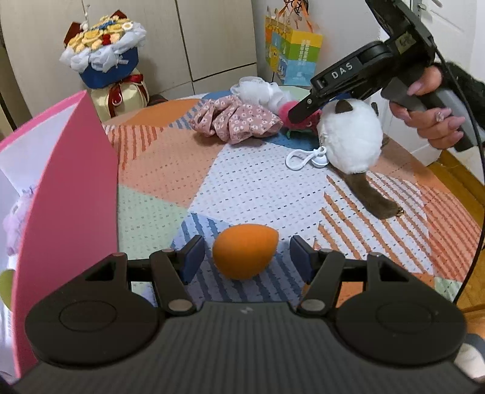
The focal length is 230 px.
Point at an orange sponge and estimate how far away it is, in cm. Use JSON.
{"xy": [244, 251], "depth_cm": 14.6}
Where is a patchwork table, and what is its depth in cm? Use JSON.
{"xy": [249, 169], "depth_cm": 24.2}
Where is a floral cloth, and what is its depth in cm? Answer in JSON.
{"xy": [233, 121], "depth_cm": 23.5}
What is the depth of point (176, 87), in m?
0.869
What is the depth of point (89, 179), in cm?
16.7
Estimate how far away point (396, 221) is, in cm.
18.2
